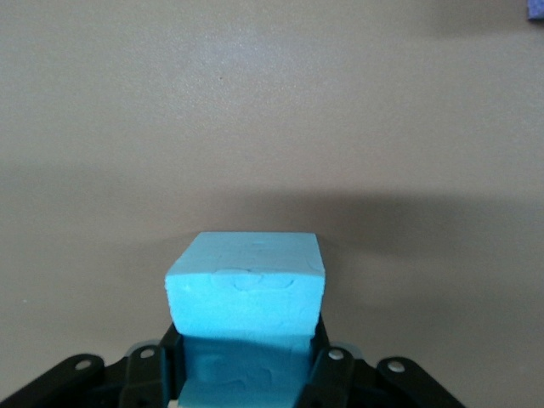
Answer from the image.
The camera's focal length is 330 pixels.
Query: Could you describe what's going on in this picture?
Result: A light blue block sits between the black fingers of a gripper, above a plain greyish-beige surface. A soft shadow stretches across the surface, and a bit of a darker blue or purple object peeks in at the top right corner.
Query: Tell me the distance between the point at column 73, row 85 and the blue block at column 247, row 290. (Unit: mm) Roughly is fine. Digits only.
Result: 151
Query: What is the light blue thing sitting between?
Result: The black gripper fingers
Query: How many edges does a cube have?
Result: A cube has twelve edges.
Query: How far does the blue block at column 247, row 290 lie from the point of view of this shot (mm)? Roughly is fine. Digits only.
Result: 125
